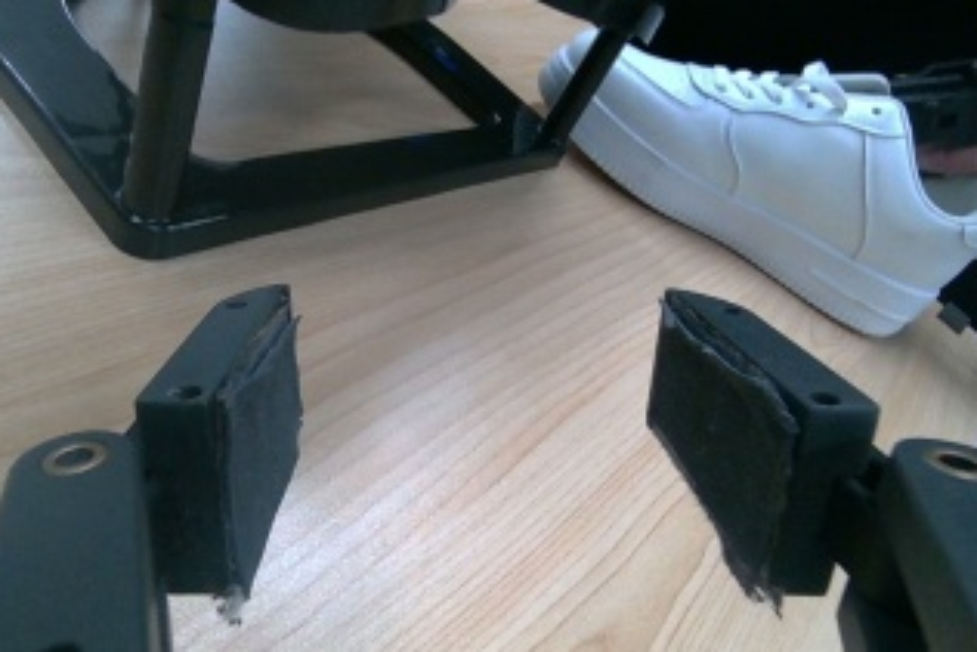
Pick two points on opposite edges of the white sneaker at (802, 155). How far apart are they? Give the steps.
Real size ≈ 12.7 cm
Edges: (742, 254), (852, 75)
Size in pixels = √((852 - 742)² + (254 - 75)²) = 210 px
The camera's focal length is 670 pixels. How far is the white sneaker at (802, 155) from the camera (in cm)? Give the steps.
Depth = focal length × real size / size in pixels = 670 × 12.7 / 210 = 40.5 cm
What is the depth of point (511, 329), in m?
0.273
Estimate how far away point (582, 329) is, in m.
0.295
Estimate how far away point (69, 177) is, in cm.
21.9
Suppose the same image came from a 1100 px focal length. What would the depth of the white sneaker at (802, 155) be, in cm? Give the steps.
Depth = focal length × real size / size in pixels = 1100 × 12.7 / 210 = 66.5 cm
